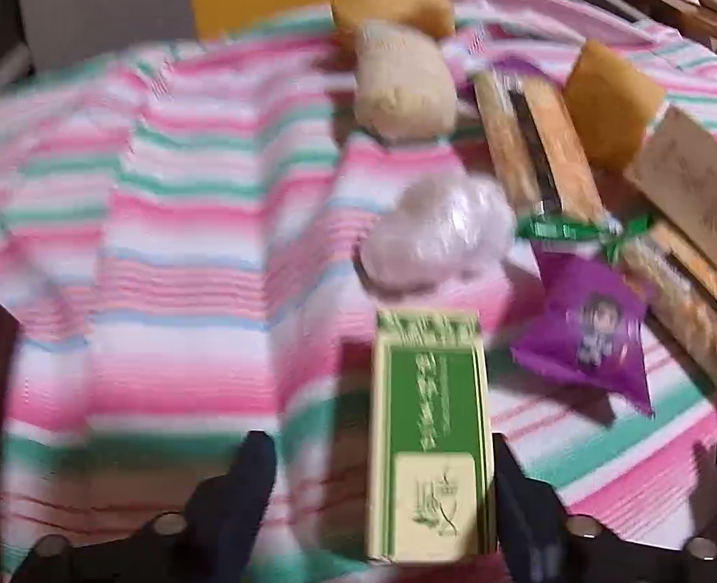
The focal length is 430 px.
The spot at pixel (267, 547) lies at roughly 117 mm from the camera.
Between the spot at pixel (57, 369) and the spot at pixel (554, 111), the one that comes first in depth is the spot at pixel (57, 369).
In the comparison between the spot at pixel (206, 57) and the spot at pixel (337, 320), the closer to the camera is the spot at pixel (337, 320).
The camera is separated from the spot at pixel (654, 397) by 137 mm.
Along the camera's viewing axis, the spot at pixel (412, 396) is 107 mm out.
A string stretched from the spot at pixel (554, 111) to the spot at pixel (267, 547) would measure 236 mm.
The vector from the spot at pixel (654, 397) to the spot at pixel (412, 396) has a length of 109 mm.
